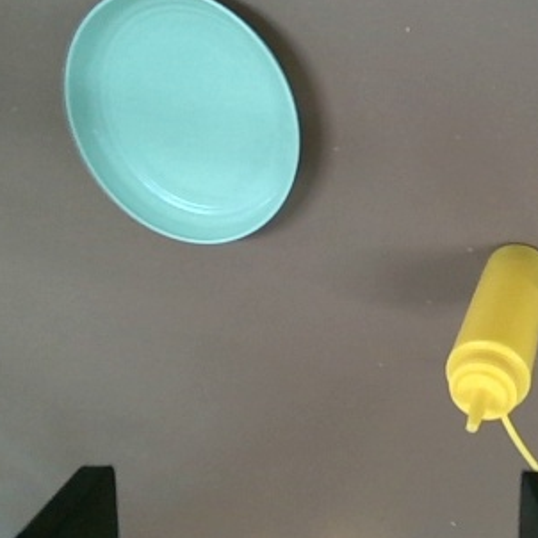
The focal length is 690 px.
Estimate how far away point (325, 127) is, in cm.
50.5
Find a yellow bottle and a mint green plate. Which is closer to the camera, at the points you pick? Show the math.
Yellow bottle: pixel (490, 364), depth: about 37.2 cm
Mint green plate: pixel (177, 97), depth: about 52.8 cm
Compare the depths: 37.2 < 52.8
Answer: yellow bottle
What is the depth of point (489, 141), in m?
0.470
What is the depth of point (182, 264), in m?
0.606
